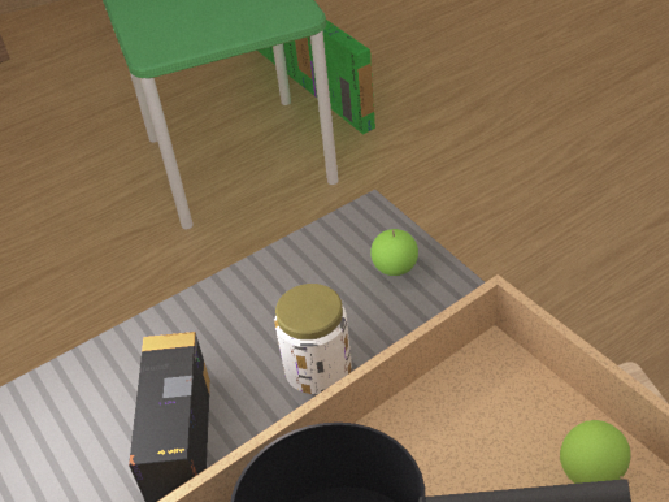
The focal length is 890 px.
1. Judging from the image, how far is the surface at (220, 445) from the jar at (313, 337)?
About 165 mm.
2. From where this photo was taken, how far away is the jar at (313, 337)?
About 961 mm.
3. The box at (169, 415) or the surface at (120, 139), farther from camera?
The surface at (120, 139).
4. Which sits closer to the camera, the surface at (363, 470) or the surface at (472, 198), in this frame?
The surface at (363, 470).
5. Work out how far the surface at (537, 390) is from the camera's viewpoint.
About 1007 mm.
6. Length of the straight line joining the box at (169, 415) and the surface at (537, 390)?
About 408 mm.
